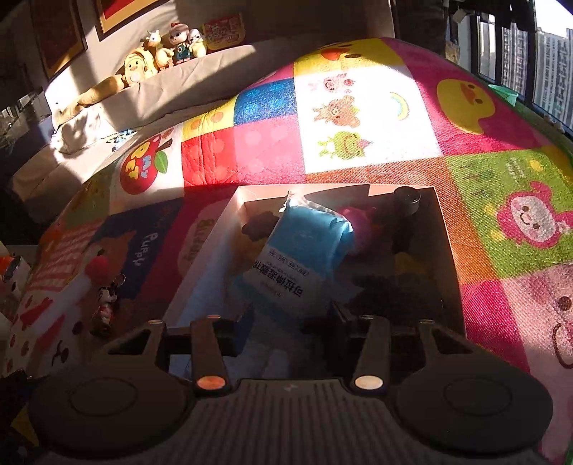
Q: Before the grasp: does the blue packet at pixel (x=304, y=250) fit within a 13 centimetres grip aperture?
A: Yes
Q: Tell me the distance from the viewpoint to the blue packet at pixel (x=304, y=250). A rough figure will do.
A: 20 centimetres
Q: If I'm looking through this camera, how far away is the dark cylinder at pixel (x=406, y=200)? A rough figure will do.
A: 21 centimetres
